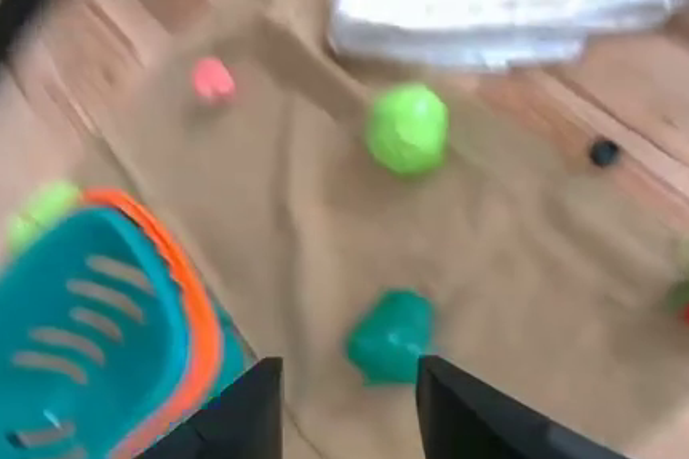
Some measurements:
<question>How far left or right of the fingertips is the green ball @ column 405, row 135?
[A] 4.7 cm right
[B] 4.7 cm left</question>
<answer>A</answer>
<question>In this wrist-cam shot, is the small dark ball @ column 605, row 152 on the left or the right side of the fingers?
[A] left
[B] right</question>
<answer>B</answer>
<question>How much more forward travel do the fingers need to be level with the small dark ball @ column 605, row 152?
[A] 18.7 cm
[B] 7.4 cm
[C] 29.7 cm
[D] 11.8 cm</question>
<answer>A</answer>
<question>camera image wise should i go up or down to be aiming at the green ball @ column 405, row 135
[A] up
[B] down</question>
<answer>A</answer>
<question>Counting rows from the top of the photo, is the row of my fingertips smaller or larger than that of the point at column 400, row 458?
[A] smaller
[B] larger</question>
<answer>A</answer>
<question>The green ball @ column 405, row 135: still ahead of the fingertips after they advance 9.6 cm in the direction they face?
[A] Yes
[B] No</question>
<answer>A</answer>
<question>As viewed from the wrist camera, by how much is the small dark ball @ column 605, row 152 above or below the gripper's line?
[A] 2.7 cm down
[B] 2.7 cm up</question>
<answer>B</answer>
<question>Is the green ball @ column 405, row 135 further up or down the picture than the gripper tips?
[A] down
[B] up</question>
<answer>B</answer>
